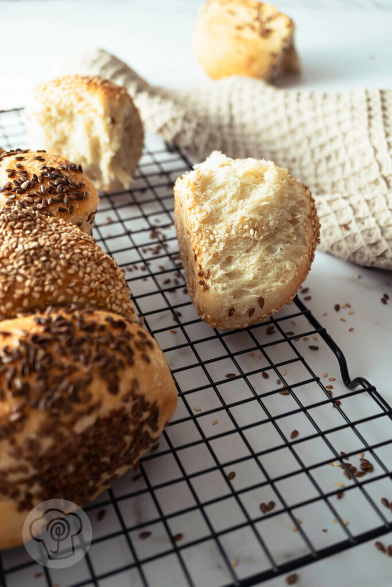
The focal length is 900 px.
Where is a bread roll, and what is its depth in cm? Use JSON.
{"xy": [243, 238], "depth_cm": 37.7}
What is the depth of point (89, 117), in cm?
44.5
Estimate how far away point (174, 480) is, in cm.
33.3
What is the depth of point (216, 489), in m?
0.333
